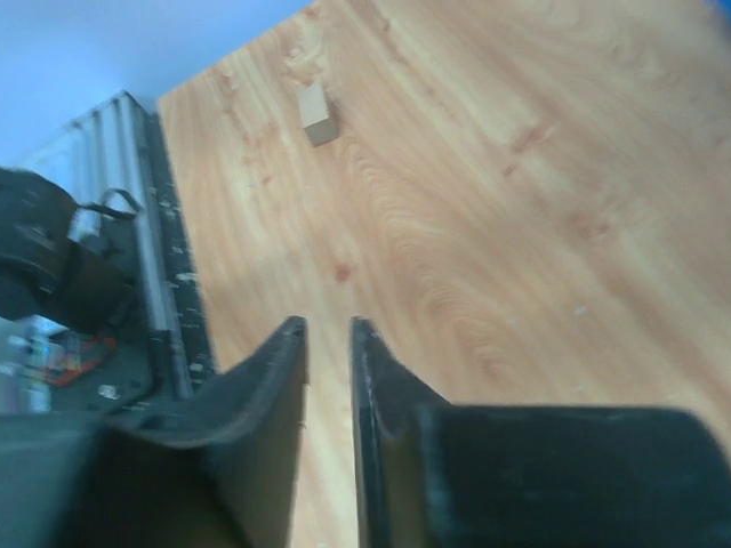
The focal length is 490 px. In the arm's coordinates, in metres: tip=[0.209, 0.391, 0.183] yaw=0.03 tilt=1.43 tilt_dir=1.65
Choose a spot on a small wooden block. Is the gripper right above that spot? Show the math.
Small wooden block: pixel (319, 119)
Spot straight below the gripper: (435, 444)
Gap right in the picture ≈ -0.068 m
Gap up in the picture ≈ 0.266 m
Picture right, in the arm's axes = (cos(yaw), sin(yaw)) = (cos(0.03), sin(0.03)) = (1.000, 0.030)
Picture up, in the arm's axes = (-sin(yaw), cos(yaw)) = (-0.030, 1.000)
Move = gap right * picture right + gap up * picture up = -0.068 * (1.000, 0.030) + 0.266 * (-0.030, 1.000) = (-0.076, 0.264) m
New position = tip + move = (0.209, 0.391) + (-0.076, 0.264) = (0.133, 0.655) m
Length of the move = sqrt((-0.076)^2 + 0.264^2) = 0.275 m
Lined up (within 0.02 m)? 0.275 >= 0.02, so no
